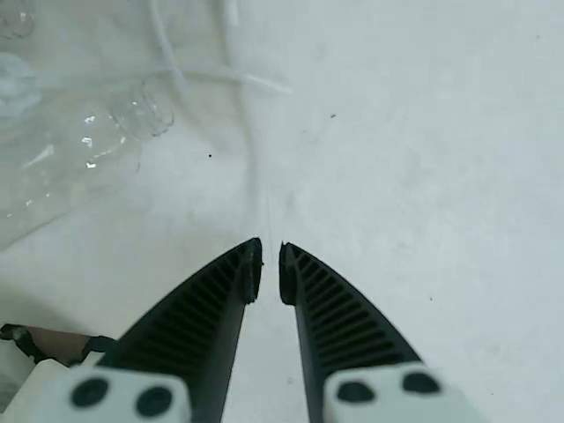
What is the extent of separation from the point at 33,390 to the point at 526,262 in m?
0.274

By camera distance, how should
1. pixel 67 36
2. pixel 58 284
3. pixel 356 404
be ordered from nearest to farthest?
1. pixel 356 404
2. pixel 67 36
3. pixel 58 284

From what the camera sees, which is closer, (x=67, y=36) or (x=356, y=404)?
(x=356, y=404)

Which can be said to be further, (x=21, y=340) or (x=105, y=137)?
(x=21, y=340)

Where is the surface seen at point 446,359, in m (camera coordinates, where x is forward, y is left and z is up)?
(0.225, -0.088, -0.083)

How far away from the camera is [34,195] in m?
0.190

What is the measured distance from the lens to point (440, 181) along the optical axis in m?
0.175

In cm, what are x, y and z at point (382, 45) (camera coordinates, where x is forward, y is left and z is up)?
(15.1, -3.5, 6.3)

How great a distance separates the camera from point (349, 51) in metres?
0.152

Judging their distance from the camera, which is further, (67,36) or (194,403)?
(67,36)

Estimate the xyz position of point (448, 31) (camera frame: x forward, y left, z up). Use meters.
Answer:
(0.147, -0.059, 0.067)

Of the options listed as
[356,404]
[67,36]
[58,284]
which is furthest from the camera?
[58,284]

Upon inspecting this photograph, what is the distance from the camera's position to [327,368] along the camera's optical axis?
0.275ft

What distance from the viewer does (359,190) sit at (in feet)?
0.586

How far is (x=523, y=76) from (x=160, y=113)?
14.5 centimetres

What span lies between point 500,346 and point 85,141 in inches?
9.22

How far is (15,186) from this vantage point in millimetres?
187

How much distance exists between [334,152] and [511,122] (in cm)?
7.2

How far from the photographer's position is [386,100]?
16.0 cm

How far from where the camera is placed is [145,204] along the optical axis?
0.618 ft

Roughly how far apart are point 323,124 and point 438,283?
100mm

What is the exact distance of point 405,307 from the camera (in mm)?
209

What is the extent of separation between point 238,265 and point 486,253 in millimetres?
127
